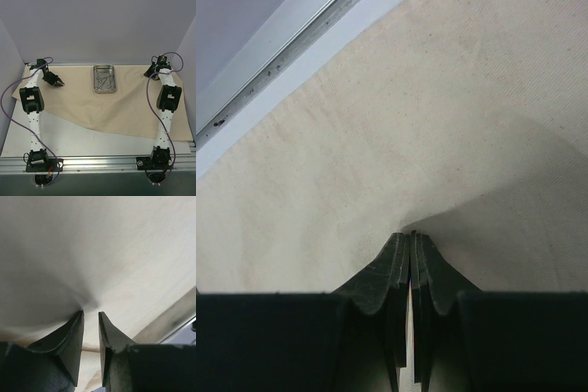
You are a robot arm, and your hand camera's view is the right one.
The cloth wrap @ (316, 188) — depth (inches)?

7.0 inches

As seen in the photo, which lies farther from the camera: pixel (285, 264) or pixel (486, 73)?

pixel (285, 264)

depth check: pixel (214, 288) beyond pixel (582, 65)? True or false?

true

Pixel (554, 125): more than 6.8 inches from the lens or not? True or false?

false

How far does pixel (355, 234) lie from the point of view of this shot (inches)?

6.5 inches

